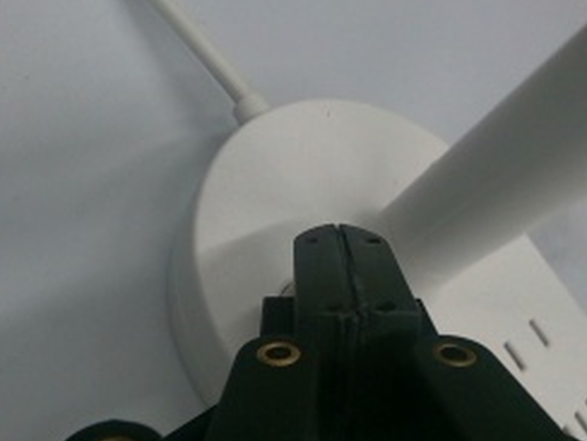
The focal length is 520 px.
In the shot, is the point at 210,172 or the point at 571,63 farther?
the point at 210,172

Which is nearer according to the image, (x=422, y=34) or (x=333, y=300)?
(x=333, y=300)

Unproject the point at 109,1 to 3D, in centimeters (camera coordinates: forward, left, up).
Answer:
(17.2, 6.0, 7.2)

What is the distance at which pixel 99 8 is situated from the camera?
0.169 metres

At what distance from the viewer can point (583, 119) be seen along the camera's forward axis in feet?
0.250

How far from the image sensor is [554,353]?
5.40 inches

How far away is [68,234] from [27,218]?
11 mm

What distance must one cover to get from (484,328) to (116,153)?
11.0 cm

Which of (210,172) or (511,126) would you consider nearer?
(511,126)

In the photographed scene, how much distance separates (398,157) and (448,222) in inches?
2.32

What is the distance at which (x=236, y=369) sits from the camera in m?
0.067

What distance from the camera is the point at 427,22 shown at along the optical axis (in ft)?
0.795

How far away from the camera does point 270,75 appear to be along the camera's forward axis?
7.32 inches

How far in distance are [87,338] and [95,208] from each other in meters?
0.035

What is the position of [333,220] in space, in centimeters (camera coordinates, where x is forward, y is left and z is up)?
(12.7, -1.0, 0.0)

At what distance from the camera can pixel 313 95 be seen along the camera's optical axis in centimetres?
19.1

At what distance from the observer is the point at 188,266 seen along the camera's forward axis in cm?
11.1
